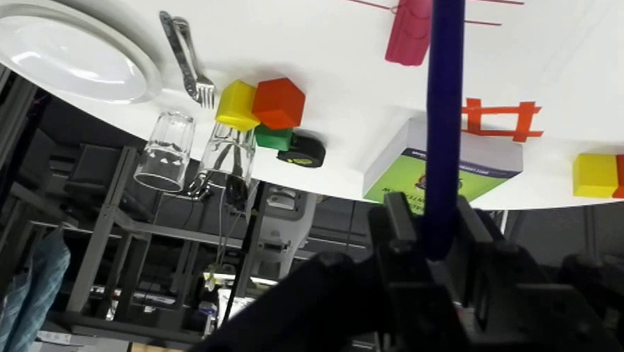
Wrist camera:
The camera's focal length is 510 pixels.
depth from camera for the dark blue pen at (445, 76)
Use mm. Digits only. 147
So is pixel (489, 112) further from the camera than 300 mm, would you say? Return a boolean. True
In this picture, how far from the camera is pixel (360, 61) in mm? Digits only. 603
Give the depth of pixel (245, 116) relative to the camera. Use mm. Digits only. 690
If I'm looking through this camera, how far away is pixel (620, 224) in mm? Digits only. 2949
